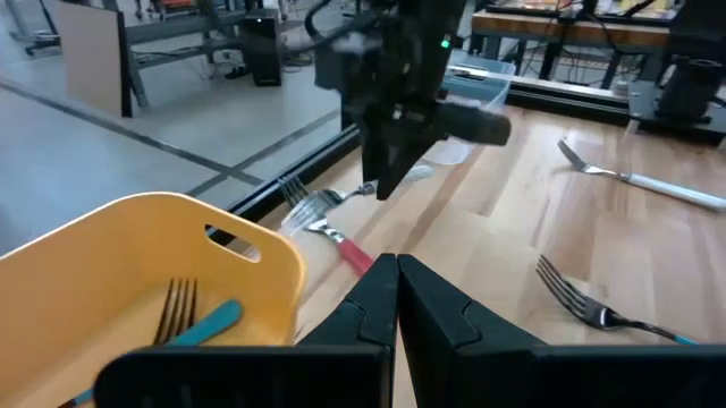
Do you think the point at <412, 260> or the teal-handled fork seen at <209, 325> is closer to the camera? Going with the point at <412, 260>.
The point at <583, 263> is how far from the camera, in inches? I'd estimate 11.9 in.
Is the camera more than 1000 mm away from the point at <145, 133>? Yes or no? yes
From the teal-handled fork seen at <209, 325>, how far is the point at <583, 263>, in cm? Around 29.1 cm, point to point.
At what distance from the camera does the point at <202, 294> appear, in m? 0.252 m or so.
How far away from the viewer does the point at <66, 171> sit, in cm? It's 208.9 cm away.
